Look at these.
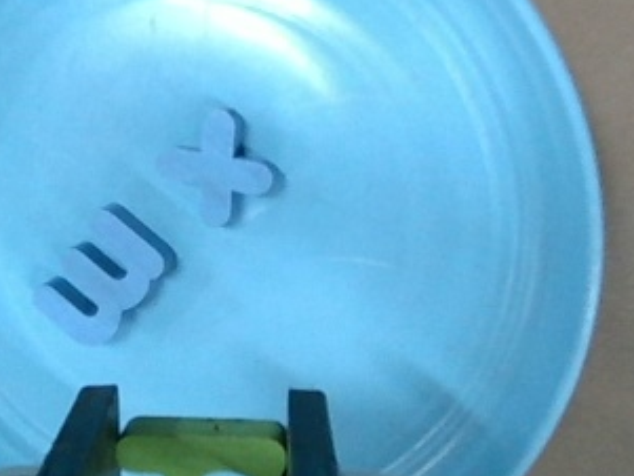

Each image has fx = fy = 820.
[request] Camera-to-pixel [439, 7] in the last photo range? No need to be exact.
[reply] approximately 18 centimeters
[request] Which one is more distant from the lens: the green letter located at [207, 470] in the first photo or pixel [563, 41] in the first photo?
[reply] pixel [563, 41] in the first photo
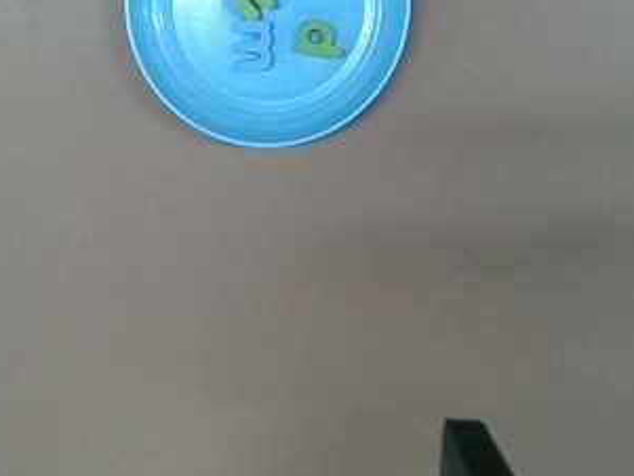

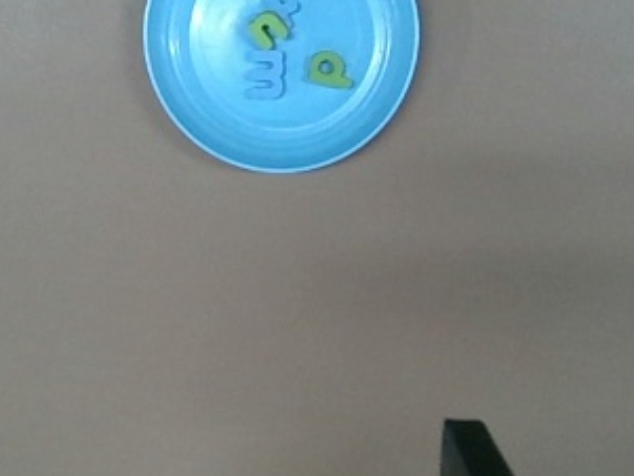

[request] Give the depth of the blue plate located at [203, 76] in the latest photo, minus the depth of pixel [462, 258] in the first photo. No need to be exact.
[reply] 39 centimeters
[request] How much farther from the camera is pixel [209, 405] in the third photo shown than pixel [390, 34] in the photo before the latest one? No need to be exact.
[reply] 9 centimeters
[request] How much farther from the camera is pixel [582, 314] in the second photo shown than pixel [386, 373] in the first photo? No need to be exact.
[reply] 43 centimeters
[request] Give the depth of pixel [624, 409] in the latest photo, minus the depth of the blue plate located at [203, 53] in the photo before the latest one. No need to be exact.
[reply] 10 centimeters
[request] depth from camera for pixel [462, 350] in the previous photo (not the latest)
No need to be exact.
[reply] approximately 65 centimeters
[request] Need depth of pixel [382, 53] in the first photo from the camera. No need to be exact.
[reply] approximately 19 centimeters
